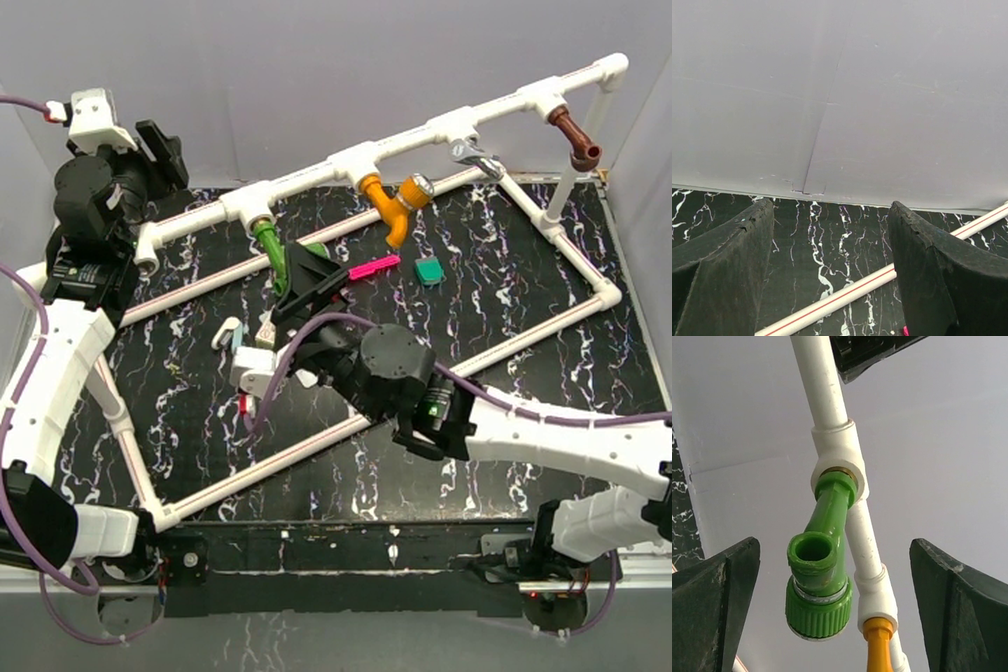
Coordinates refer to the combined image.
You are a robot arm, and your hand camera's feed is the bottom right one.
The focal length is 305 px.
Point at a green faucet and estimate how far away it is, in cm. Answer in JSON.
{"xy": [821, 574], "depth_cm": 12.1}
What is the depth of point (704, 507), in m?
0.682
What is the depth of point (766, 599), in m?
0.697
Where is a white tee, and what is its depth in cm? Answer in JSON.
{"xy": [838, 455], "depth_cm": 20.8}
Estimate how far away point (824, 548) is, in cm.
12.7
